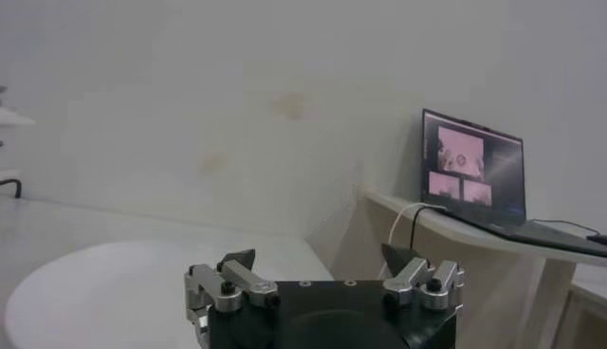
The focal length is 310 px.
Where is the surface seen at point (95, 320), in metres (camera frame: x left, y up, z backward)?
(0.223, -0.148, -0.327)

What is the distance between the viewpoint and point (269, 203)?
78.8 cm

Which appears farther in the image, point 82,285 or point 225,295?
point 82,285

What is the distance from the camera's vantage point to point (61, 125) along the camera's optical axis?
63.1cm

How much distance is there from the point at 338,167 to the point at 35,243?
626 mm

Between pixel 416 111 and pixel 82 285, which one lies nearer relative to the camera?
pixel 82 285

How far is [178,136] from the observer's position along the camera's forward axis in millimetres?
699

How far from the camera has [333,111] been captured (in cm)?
79.6

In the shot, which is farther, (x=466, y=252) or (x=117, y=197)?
(x=466, y=252)

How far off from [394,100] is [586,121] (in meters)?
0.77

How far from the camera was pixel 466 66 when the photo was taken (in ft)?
2.93

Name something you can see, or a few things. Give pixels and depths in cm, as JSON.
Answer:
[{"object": "plate", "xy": [86, 285], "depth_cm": 37.9}]

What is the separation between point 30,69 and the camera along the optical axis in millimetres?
617

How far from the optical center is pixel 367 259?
0.90m

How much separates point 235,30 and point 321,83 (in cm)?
23.3

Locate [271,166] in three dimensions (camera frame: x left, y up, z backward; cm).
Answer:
(8.4, 3.4, -77.4)

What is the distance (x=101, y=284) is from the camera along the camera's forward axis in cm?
39.1

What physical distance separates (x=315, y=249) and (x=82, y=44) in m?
0.70
